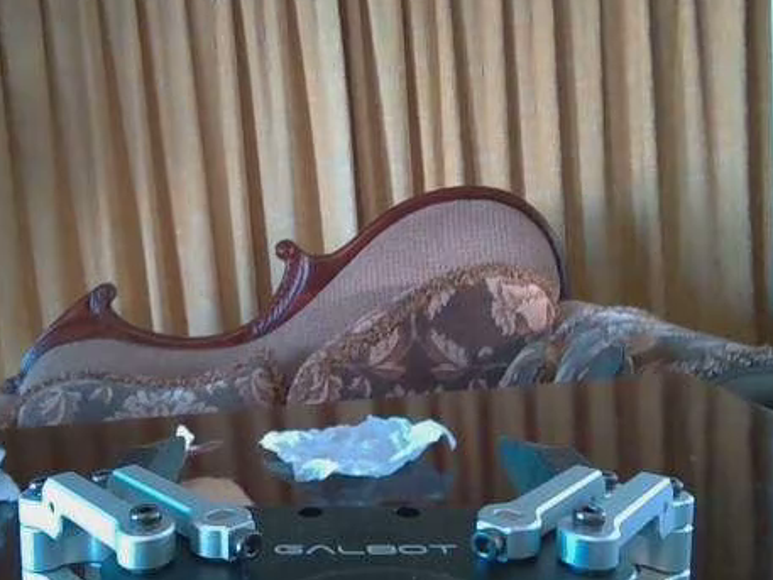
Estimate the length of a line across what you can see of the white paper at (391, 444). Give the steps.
Actual span ≈ 16.8 cm
Endpoints: (277, 453), (454, 440)
Span in pixels = √((454 − 277)² + (453 − 440)²) = 177 px
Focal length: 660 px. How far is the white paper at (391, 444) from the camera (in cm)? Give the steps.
Distance from the camera = focal length × actual span / span in pixels = 660 × 16.8 / 177 = 62.6 cm
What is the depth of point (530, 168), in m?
2.490
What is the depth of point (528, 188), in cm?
249.8
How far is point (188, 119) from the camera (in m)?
2.447
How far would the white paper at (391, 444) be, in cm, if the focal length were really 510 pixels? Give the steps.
Distance from the camera = focal length × actual span / span in pixels = 510 × 16.8 / 177 = 48.4 cm
